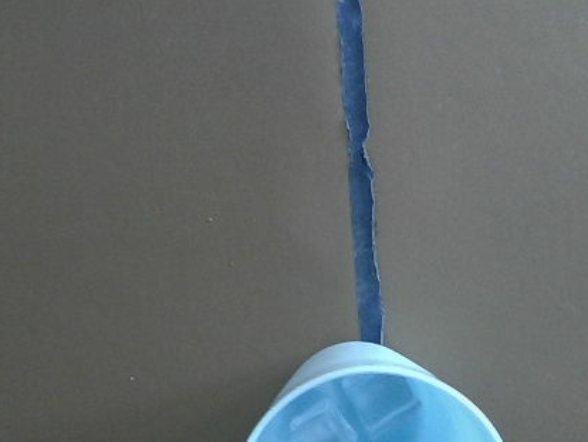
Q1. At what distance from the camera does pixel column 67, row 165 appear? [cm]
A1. 25.7 cm

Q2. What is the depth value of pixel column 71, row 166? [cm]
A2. 25.7 cm

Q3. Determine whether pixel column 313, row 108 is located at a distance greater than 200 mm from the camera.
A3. yes

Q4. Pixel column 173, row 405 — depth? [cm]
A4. 25.9 cm

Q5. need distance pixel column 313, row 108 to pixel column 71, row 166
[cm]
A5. 9.6 cm

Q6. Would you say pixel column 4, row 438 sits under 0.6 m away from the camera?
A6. yes

